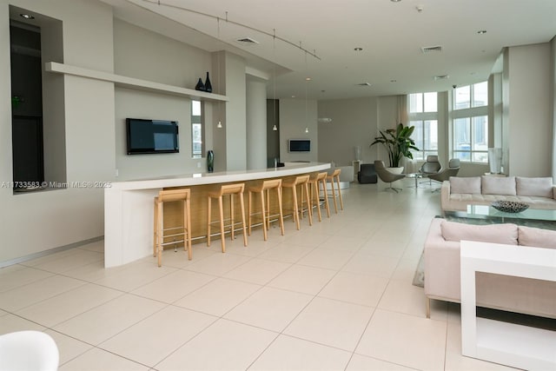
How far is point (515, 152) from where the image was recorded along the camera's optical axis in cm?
736

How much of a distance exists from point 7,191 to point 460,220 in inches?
256

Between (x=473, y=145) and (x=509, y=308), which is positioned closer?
(x=509, y=308)

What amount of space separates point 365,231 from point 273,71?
5.59 meters

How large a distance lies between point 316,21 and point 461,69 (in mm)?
5796

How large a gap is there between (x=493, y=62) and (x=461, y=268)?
8452 millimetres

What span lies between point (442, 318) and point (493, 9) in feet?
15.9

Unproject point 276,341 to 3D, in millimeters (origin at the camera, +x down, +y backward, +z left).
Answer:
(1093, -2482, 9)

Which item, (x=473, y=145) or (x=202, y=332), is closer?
(x=202, y=332)

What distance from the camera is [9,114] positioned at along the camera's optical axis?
4.15 metres

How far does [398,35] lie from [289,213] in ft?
12.4

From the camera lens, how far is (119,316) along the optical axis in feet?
9.41

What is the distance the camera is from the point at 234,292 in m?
3.33

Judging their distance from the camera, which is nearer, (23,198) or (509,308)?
(509,308)

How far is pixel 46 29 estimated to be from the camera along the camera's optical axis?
4828mm

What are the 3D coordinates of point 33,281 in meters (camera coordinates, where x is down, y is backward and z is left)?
(1.00, -3.69, 2.56)

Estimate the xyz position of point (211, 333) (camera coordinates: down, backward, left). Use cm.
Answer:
(108, -259, 49)

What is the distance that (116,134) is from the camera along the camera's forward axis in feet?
18.7

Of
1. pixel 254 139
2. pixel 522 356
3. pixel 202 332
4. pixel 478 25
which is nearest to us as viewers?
pixel 522 356

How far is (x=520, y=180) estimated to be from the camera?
6547 mm

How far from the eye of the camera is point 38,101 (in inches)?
226

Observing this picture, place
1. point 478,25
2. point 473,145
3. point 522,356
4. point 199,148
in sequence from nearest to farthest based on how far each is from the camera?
point 522,356 → point 478,25 → point 199,148 → point 473,145

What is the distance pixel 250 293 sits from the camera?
3.30 meters
